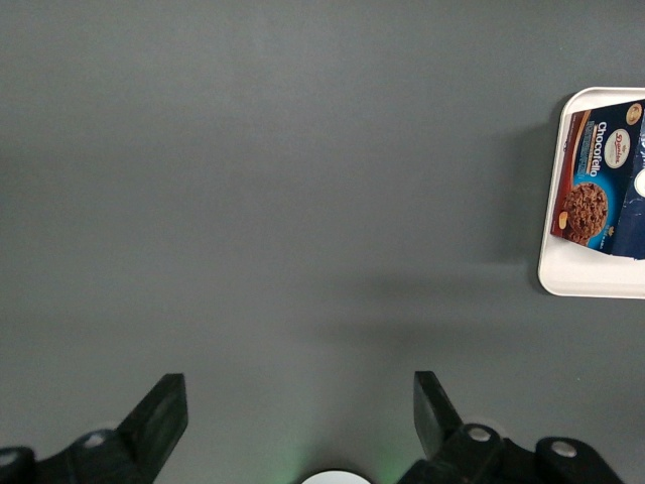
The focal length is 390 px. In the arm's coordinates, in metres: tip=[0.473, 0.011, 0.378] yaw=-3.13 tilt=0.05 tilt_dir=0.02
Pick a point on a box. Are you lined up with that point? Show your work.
Box: at (599, 212)
Spot straight below the gripper: (329, 238)
Error right in the picture ~ 0.302 m
Error up in the picture ~ 0.042 m
Picture right, in the arm's axes = (cos(yaw), sin(yaw)) = (cos(-3.13), sin(-3.13)) = (-1.000, -0.012)
Picture up, in the arm's axes = (-sin(yaw), cos(yaw)) = (0.012, -1.000)
Move = error right * picture right + error up * picture up = 0.302 * (-1.000, -0.012) + 0.042 * (0.012, -1.000) = (-0.301, -0.046) m
Target = tip + move = (0.473, 0.011) + (-0.301, -0.046) = (0.172, -0.035) m
Distance to move = sqrt((-0.301)**2 + (-0.046)**2) = 0.304 m
Lined up (within 0.02 m)? 0.304 >= 0.02, so no
